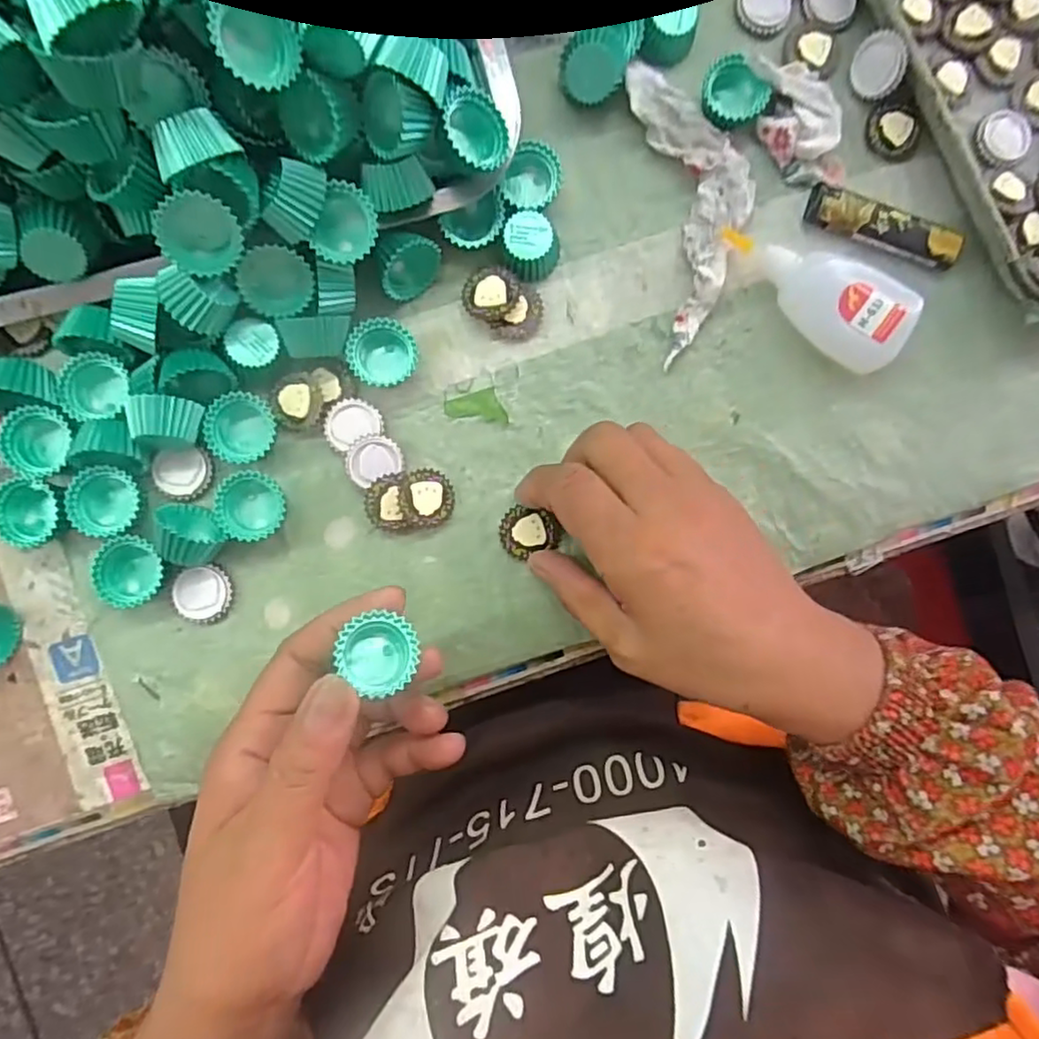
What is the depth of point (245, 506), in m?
0.302
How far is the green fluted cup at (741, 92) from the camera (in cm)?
32.2
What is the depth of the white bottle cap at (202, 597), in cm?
31.1
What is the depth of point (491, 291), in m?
0.314
